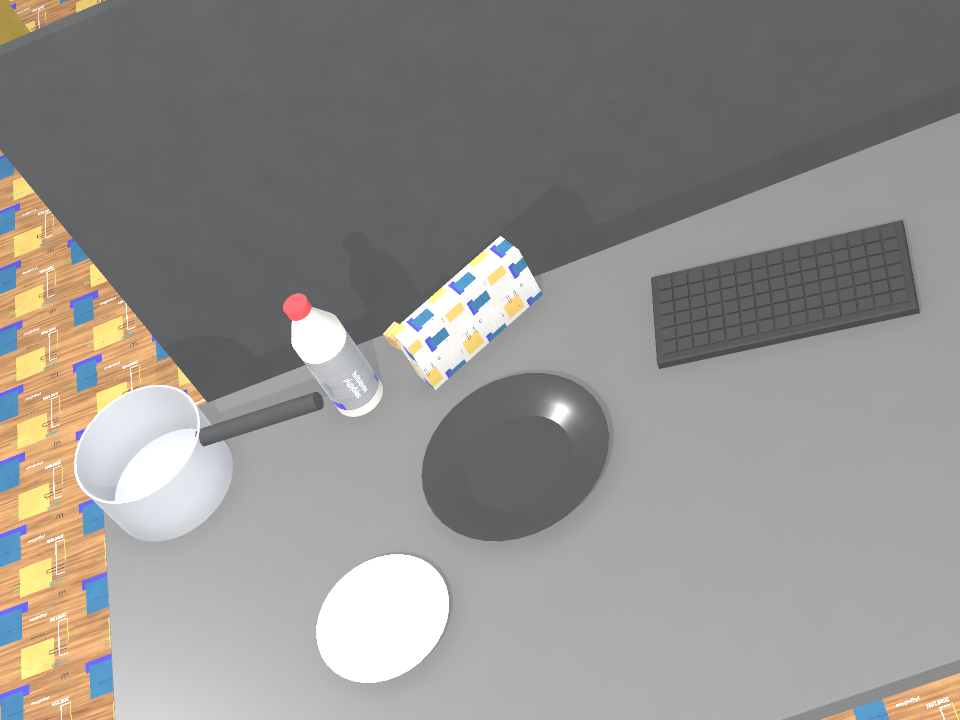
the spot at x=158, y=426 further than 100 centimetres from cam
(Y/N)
Y

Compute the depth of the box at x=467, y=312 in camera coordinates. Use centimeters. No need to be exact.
224 centimetres

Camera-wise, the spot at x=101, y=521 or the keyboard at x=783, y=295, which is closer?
the keyboard at x=783, y=295

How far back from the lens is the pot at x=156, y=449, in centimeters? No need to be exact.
238 centimetres

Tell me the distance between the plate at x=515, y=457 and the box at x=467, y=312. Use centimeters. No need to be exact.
19 centimetres

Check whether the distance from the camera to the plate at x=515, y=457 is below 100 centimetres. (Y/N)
N

